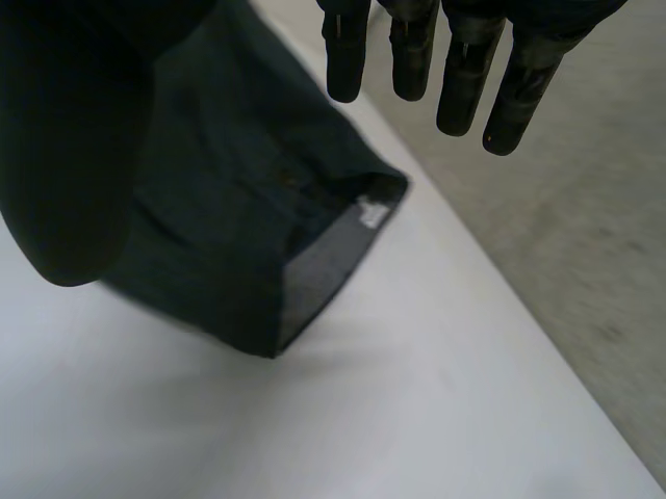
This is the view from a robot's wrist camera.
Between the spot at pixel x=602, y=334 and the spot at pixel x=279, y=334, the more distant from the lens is the spot at pixel x=602, y=334.
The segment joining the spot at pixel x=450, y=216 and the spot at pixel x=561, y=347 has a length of 10.2 in.
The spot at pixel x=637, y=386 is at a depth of 20.7 in.
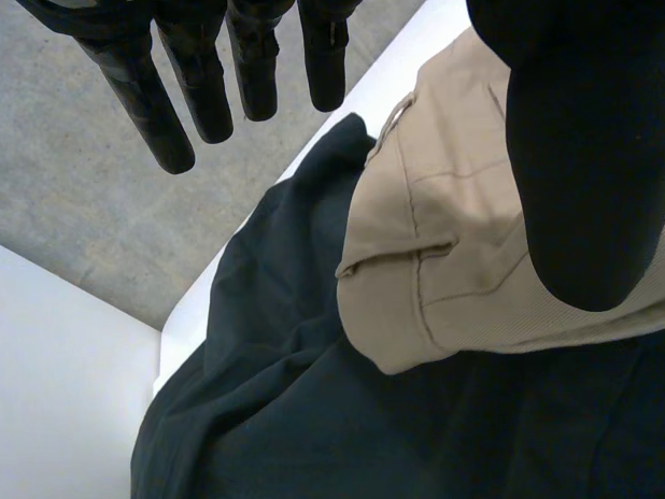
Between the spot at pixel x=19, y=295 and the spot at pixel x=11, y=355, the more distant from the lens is the spot at pixel x=19, y=295.
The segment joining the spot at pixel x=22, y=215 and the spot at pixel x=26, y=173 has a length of 2.4 in.
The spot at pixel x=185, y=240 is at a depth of 26.5 in.
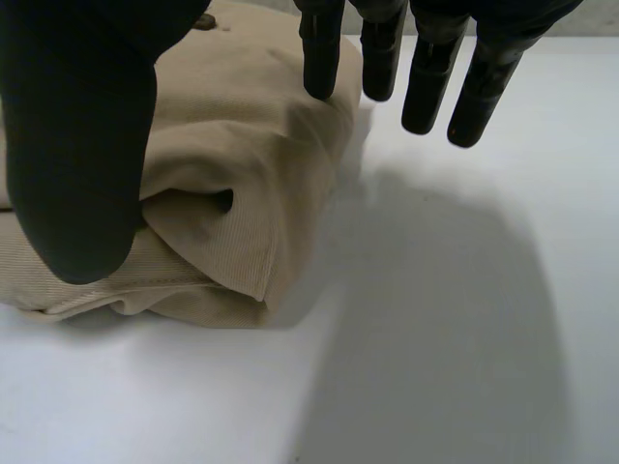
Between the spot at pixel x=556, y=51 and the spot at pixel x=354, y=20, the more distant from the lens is the spot at pixel x=354, y=20.
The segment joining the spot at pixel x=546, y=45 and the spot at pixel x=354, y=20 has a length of 11.9 in.
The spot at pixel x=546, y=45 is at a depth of 20.3 in.
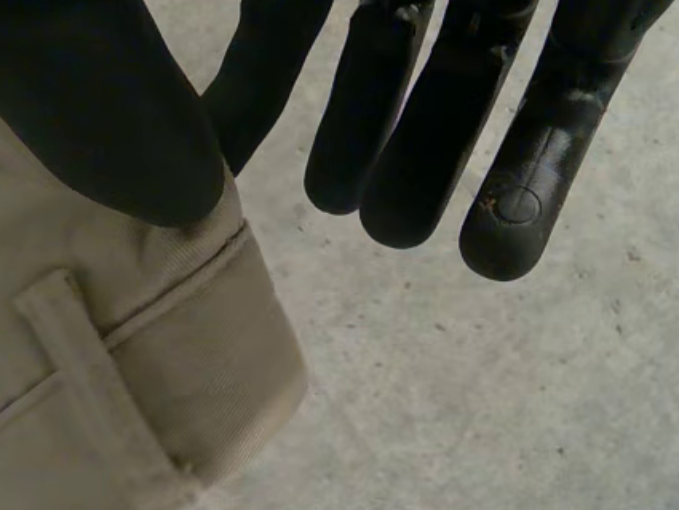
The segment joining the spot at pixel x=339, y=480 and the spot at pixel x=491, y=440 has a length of 6.7 in.
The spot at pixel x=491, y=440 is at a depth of 26.8 in.
